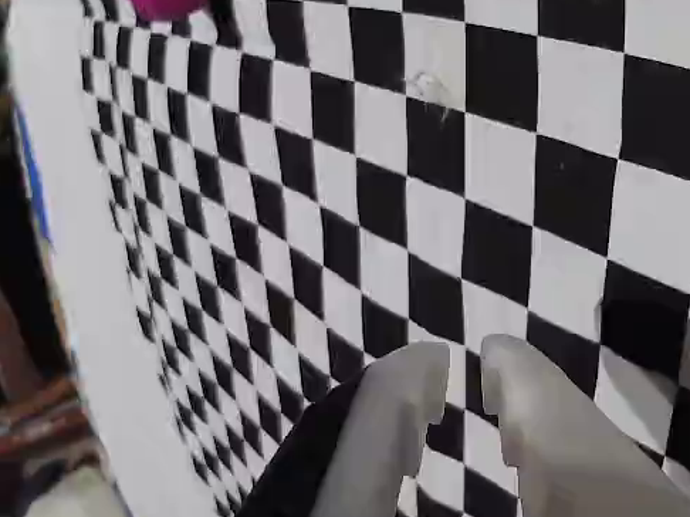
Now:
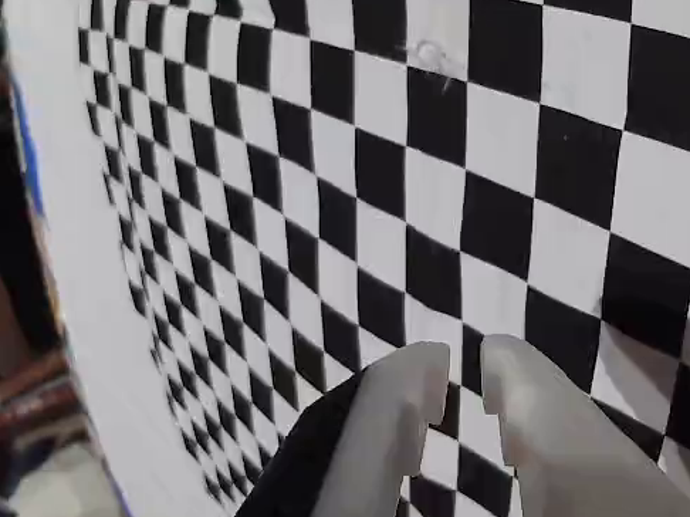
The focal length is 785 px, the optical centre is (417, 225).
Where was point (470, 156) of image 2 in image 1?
[469, 186]
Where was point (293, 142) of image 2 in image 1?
[295, 172]
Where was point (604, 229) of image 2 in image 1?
[601, 256]
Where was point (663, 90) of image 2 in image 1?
[657, 119]
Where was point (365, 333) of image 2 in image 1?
[370, 358]
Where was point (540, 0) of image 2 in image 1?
[534, 31]
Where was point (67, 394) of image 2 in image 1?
[77, 417]
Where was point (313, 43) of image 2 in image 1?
[313, 74]
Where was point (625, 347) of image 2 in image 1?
[624, 370]
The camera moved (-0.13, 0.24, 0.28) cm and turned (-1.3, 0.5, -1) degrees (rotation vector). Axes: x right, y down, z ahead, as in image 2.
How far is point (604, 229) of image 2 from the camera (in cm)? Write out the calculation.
Match in image 1: (601, 256)
Lens distortion: small
With the camera's turn undone = (601, 256) rotated by (1.3, -0.5, 1) degrees = (593, 241)
Shift in y = 241 - 229 = 12 px
Pixels from centre = 241 - 225 = 16 px
Depth = (focal length * move down - pixels from centre * move ahead) / shift = (785 * 0.24 - 16 * 0.28) / 12 = (188.4 - 4.48) / 12 = 183.92 / 12 = 15.3 cm
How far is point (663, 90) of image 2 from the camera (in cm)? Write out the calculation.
Match in image 1: (657, 119)
Lens distortion: too large to triangulate
Estimated depth ≈ 12.6 cm
